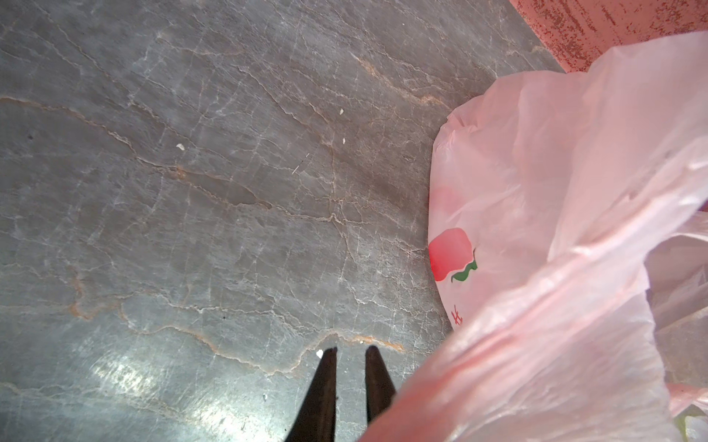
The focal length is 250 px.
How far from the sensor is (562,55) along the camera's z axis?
0.440 m

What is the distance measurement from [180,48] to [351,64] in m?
0.155

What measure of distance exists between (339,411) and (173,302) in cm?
15.2

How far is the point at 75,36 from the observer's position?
0.178 m

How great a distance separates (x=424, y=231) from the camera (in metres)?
0.267

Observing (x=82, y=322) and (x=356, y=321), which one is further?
(x=356, y=321)

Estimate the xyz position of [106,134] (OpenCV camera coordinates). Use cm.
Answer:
(-17.4, -5.6, 17.6)

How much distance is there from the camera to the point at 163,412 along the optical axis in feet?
0.540

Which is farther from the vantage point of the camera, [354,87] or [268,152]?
[354,87]

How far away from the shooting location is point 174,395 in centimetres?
16.8

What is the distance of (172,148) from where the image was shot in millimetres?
190

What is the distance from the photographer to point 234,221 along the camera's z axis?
0.653 feet

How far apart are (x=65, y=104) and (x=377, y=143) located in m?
0.242

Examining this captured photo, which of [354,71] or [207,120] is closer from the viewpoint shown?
[207,120]

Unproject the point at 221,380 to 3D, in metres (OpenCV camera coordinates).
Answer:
(-0.093, 0.108, 0.179)

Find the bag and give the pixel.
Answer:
(555, 229)

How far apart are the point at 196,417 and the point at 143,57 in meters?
0.251

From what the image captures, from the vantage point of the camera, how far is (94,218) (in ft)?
0.547
